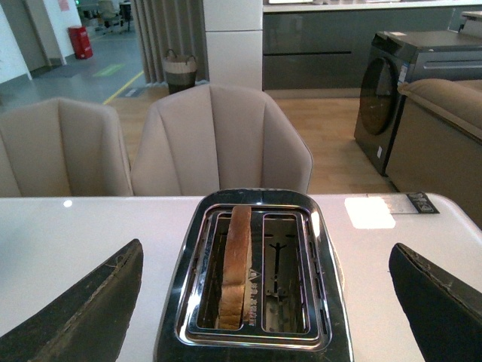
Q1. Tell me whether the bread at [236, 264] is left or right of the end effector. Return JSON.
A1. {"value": "left"}

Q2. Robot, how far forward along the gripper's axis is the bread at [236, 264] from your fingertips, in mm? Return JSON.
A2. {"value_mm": 102}

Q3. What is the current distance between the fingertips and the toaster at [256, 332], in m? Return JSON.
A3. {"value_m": 0.156}

